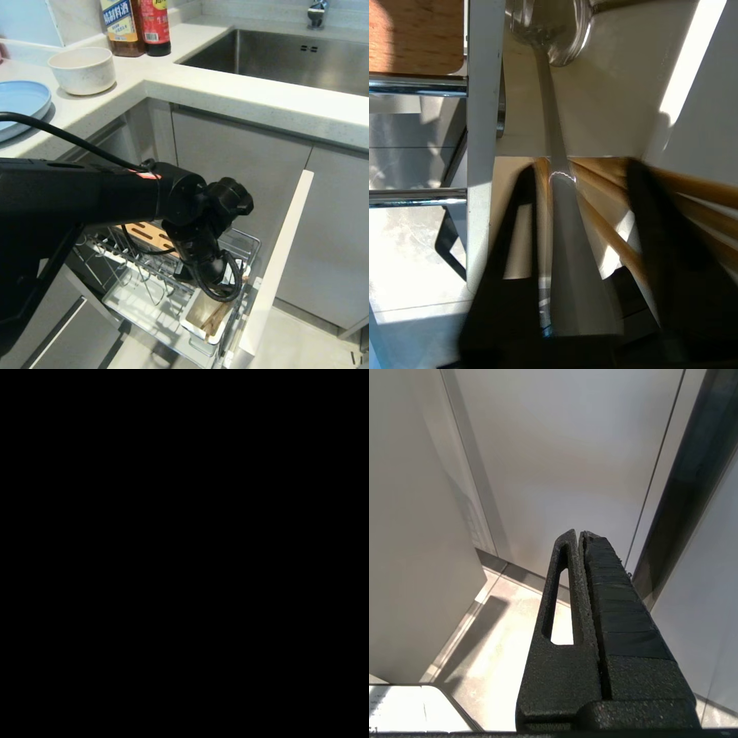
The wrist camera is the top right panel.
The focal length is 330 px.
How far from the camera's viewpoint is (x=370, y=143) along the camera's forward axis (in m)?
0.750

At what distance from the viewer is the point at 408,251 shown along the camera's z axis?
960 mm

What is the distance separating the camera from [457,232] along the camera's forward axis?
2.140 ft

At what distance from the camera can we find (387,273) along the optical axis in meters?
0.991

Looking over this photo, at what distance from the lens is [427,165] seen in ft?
2.669

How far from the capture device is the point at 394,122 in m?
0.738

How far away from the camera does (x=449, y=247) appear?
2.212 feet

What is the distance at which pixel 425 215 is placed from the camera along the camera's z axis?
0.904m
